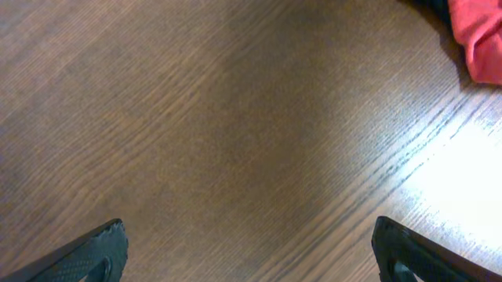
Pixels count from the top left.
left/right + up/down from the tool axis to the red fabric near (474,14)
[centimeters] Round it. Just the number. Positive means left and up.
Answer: [-18, +7]
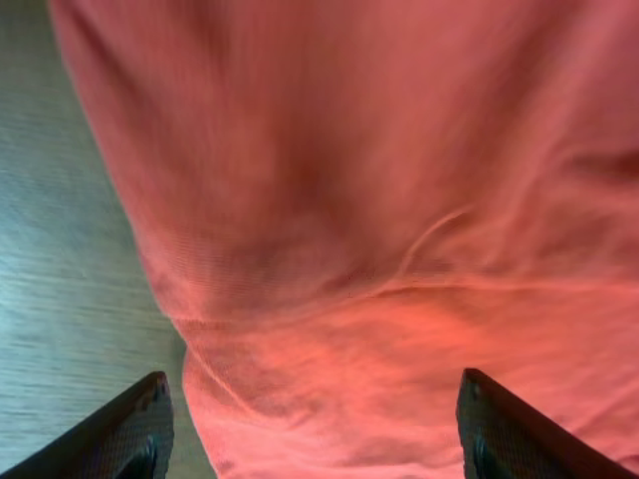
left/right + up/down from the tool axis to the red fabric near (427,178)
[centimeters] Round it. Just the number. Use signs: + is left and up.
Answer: [-3, +4]
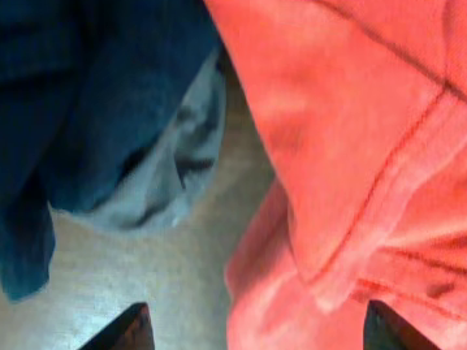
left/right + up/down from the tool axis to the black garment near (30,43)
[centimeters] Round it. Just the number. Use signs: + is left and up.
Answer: [+6, +5]
